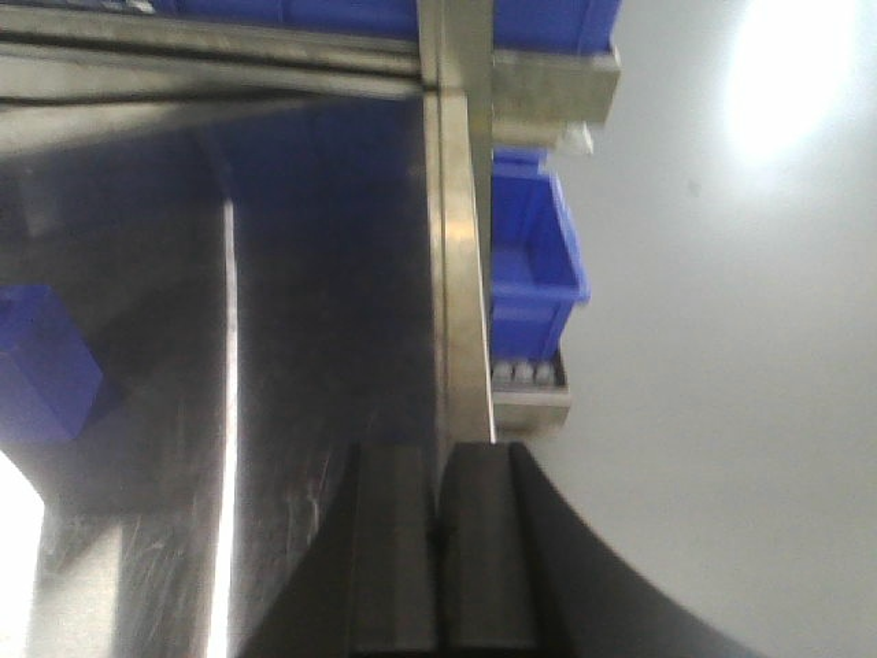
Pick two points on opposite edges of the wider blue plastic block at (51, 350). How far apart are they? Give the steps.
Actual size ~ 7.6 cm
Edge pixels: (51, 291), (51, 442)
Apparent size = 442 - 291 = 151 px
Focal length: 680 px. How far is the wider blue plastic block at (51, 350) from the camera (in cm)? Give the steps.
Depth = focal length * actual size / apparent size = 680 * 7.6 / 151 = 34.2 cm
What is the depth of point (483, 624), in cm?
8.2
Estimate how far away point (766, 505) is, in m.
1.050
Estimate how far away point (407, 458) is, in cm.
10.8
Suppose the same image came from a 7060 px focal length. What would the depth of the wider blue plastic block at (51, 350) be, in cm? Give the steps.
Depth = focal length * actual size / apparent size = 7060 * 7.6 / 151 = 355.3 cm
